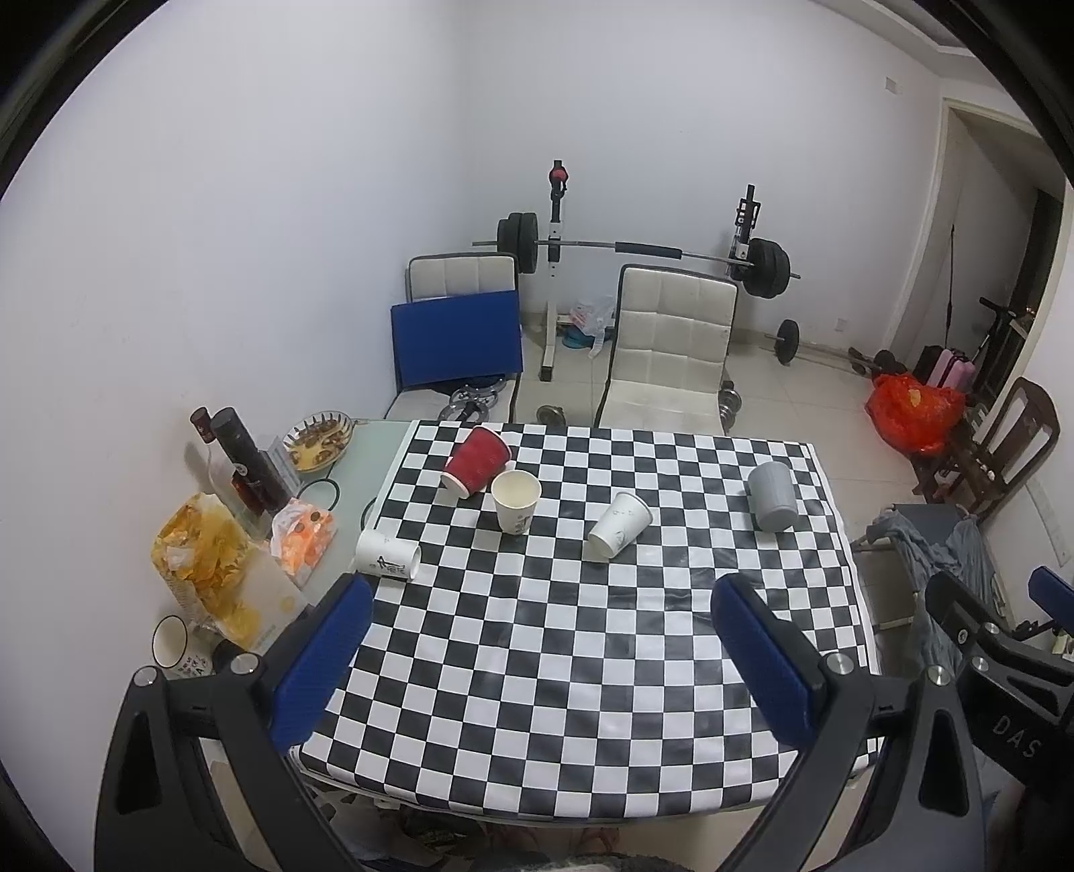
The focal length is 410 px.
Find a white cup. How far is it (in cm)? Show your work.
Location: (516, 492)
Opposite edges: (516, 469), (516, 534)
Apparent size = 534 − 469 = 65 px
Physical size ≈ 10.3 cm
Distance from the camera = focal length × physical size ÷ apparent size = 410 × 10.3 ÷ 65 = 65.0 cm
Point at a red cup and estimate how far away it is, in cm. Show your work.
Location: (475, 461)
Opposite edges: (449, 492), (499, 435)
Apparent size = √((499 − 449)² + (492 − 435)²) = 76 px
Physical size ≈ 13.1 cm
Distance from the camera = focal length × physical size ÷ apparent size = 410 × 13.1 ÷ 76 = 70.7 cm
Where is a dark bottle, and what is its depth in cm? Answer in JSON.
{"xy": [255, 470], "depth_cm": 56.6}
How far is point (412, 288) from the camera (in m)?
1.381
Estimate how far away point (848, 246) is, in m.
1.851
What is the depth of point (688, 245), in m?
2.082
